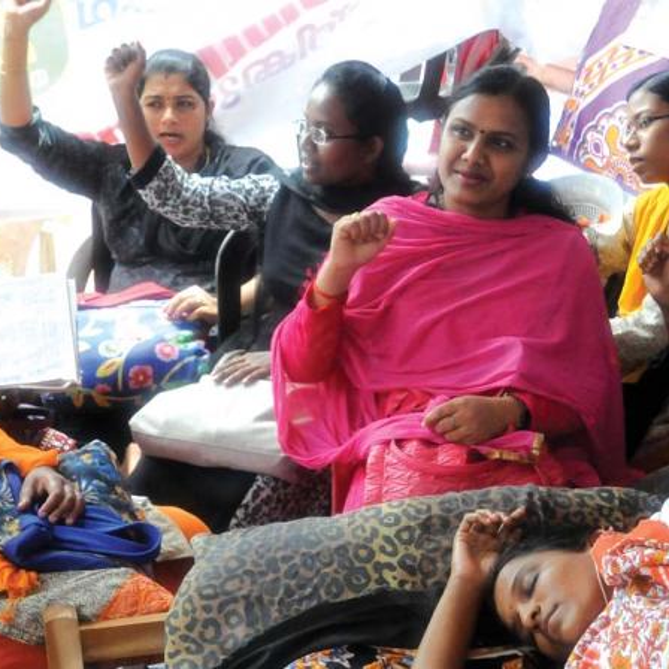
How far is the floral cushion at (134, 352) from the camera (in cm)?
286.9
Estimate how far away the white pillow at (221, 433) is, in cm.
243.2
